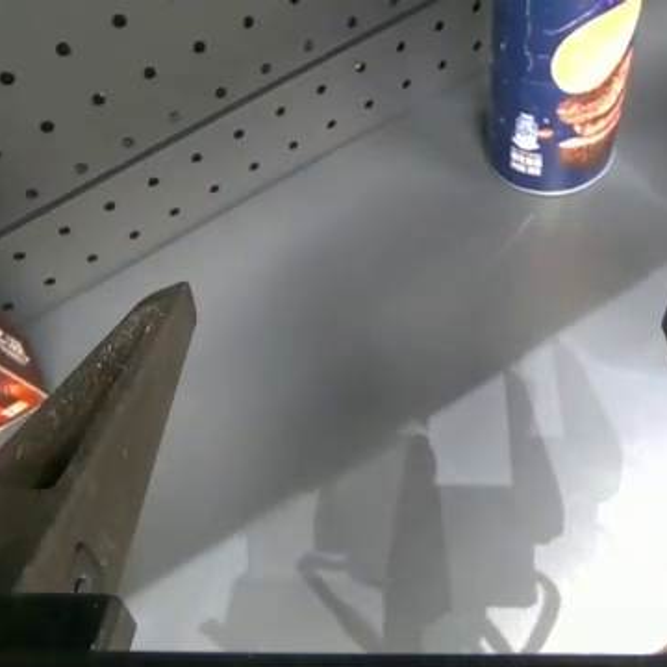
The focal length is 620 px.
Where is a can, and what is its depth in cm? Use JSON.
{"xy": [560, 37], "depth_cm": 23.1}
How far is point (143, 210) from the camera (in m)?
0.308
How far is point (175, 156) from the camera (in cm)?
29.6
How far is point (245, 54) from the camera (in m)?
0.277
